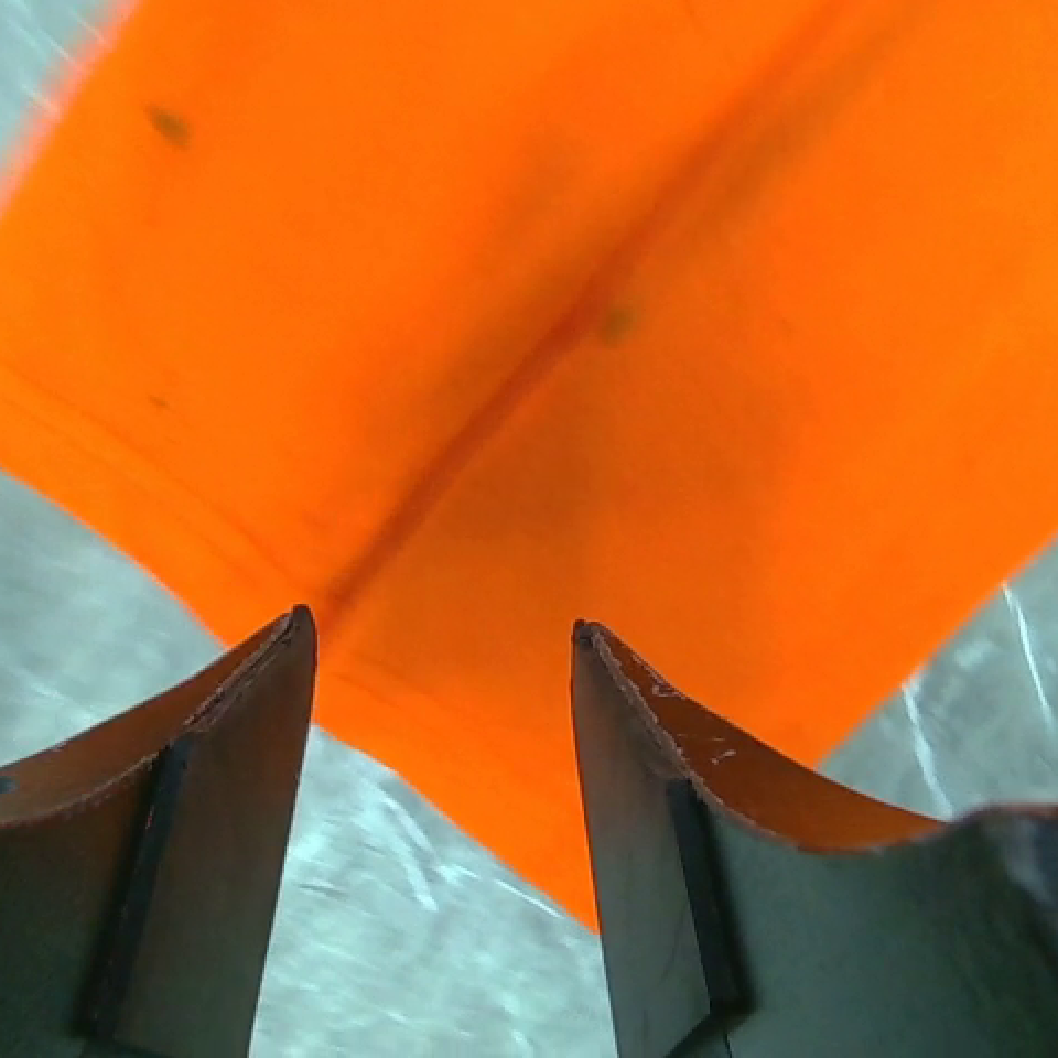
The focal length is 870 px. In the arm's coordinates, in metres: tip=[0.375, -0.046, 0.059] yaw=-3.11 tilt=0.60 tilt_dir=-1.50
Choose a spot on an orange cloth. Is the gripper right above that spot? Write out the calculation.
Orange cloth: pixel (702, 325)
Going straight down, the gripper lands at: (456, 557)
Offset right in the image ≈ 0.051 m
Offset up in the image ≈ 0.050 m
Image right, in the arm's axes = (cos(yaw), sin(yaw)) = (cos(-3.11), sin(-3.11)) = (-1.000, -0.032)
Image up, in the arm's axes = (-sin(yaw), cos(yaw)) = (0.032, -1.000)
Move = offset right × image right + offset up × image up = 0.051 × (-1.000, -0.032) + 0.050 × (0.032, -1.000) = (-0.049, -0.052) m
New position = tip + move = (0.375, -0.046) + (-0.049, -0.052) = (0.326, -0.098) m
Length of the move = √((-0.049)² + (-0.052)²) = 0.071 m
Lined up (within 0.02 m)? 0.071 ≥ 0.02, so no
